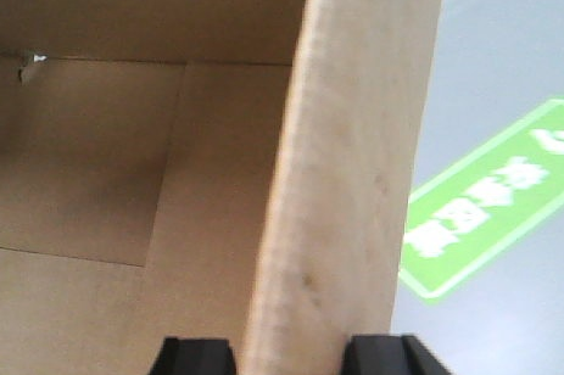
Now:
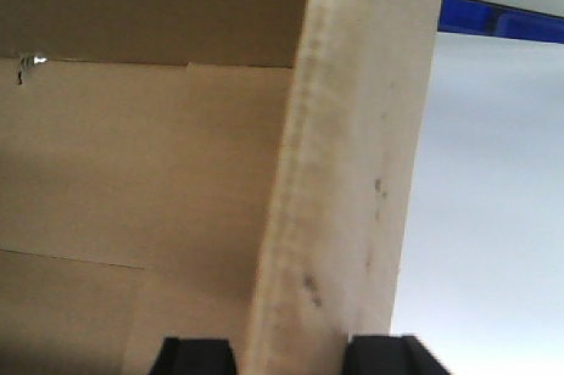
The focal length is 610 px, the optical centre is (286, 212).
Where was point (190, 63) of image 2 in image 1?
[190, 62]
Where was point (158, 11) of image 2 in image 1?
[164, 13]
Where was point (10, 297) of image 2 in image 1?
[17, 295]
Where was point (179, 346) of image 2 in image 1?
on the gripper
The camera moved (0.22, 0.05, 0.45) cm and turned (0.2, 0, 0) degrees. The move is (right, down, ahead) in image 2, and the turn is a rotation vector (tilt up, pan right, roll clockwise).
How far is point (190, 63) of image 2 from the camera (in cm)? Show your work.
Match in image 1: (190, 62)
Lens distortion: small
Without the rotation = (190, 62) rotated by (-0.2, 0, 0) degrees = (190, 64)
Parallax in y = 64 - 63 = 1 px, too small to triangulate
Estimated depth ≈ 37.2 cm
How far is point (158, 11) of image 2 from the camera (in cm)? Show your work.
Match in image 1: (164, 13)
Lens distortion: small
Without the rotation = (164, 13) rotated by (-0.2, 0, 0) degrees = (164, 15)
Parallax in x = 164 - 158 = 6 px, too small to triangulate
Estimated depth ≈ 31.0 cm
